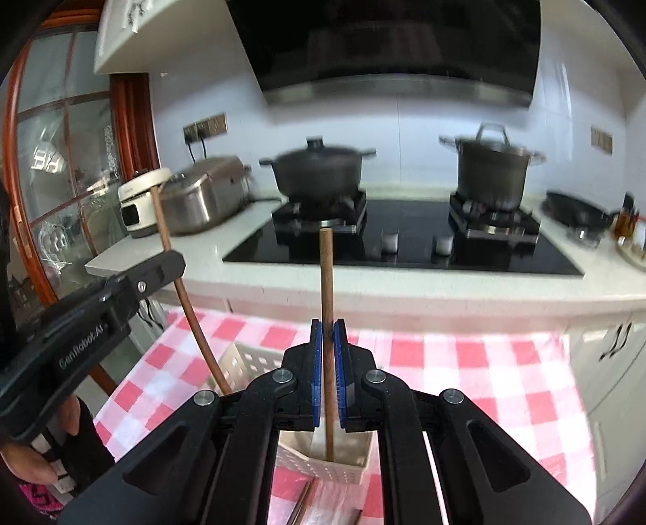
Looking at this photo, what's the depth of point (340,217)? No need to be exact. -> 584 millimeters
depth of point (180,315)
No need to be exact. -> 520 millimeters
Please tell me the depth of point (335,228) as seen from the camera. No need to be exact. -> 578 millimeters
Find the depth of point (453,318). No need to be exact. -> 365 millimeters
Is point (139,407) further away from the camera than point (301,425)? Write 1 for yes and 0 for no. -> 1
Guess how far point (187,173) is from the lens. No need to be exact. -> 660 millimeters
